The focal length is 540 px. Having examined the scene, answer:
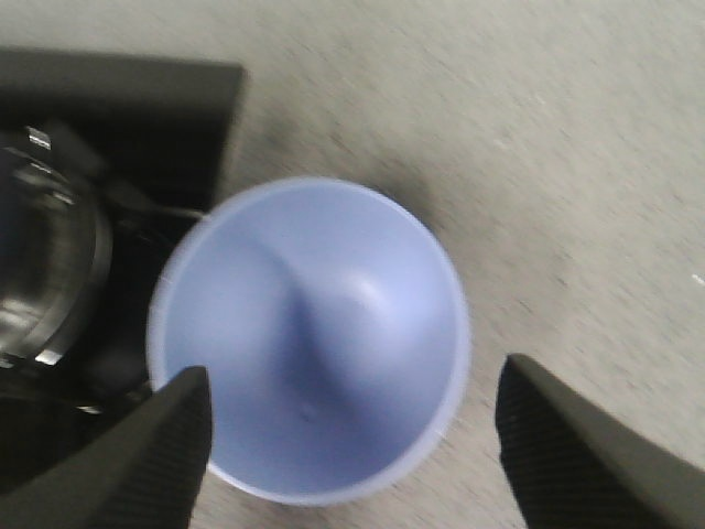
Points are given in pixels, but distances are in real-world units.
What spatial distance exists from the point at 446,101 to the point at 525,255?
11.7 cm

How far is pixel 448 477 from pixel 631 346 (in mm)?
123

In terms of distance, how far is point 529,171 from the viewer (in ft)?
1.110

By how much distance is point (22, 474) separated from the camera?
31.1cm

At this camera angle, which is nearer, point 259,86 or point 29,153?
point 29,153

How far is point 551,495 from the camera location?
0.095 meters

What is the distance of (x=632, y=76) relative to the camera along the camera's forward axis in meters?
0.351

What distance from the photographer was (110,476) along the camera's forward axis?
7.4 centimetres

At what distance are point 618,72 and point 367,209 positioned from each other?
8.15 inches

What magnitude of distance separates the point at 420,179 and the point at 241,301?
0.446ft

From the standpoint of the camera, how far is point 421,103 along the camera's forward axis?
1.193 feet

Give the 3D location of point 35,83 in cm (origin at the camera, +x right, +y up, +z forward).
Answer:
(-23.8, 12.6, 40.4)

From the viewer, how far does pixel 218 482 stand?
0.301 meters

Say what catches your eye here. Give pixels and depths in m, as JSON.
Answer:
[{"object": "periwinkle bowl", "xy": [310, 386], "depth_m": 0.302}]

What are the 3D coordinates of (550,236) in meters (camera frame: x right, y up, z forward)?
(0.116, 0.010, 0.323)

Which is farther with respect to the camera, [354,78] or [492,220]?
[354,78]

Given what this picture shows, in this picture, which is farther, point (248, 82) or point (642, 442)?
point (248, 82)

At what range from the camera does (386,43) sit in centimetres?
38.3
